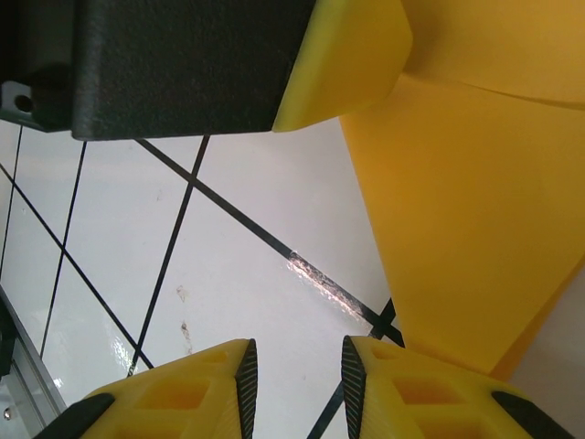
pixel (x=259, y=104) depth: 2.5 inches.
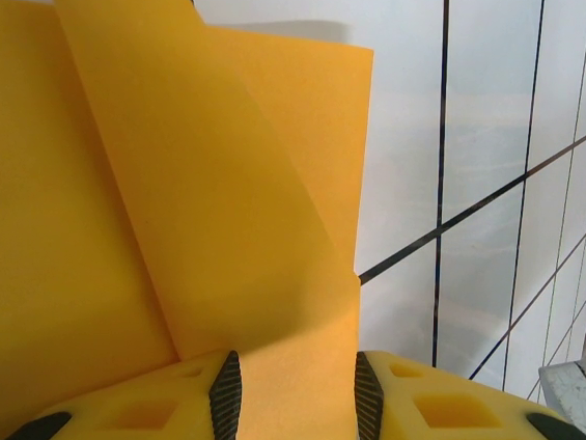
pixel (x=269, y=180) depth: 3.6 inches.
